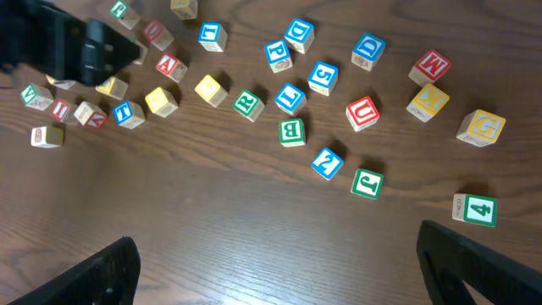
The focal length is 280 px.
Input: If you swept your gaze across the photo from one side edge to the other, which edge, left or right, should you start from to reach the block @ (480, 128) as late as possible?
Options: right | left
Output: left
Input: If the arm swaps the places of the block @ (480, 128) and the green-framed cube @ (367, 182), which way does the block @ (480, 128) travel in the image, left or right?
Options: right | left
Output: left
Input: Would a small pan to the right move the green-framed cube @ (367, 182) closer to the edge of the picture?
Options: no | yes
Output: no
